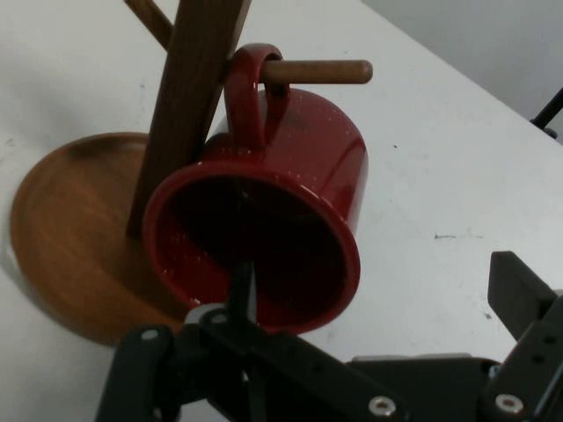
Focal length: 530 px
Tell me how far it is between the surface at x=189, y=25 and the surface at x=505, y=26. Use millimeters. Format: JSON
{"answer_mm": 839}

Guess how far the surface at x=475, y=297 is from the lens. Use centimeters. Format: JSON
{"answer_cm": 41.4}

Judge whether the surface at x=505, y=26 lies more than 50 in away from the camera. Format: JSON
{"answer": false}

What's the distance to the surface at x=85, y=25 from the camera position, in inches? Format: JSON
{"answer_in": 17.6}

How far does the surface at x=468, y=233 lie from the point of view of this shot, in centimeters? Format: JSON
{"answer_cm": 46.1}

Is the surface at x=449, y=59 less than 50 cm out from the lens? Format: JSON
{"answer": false}

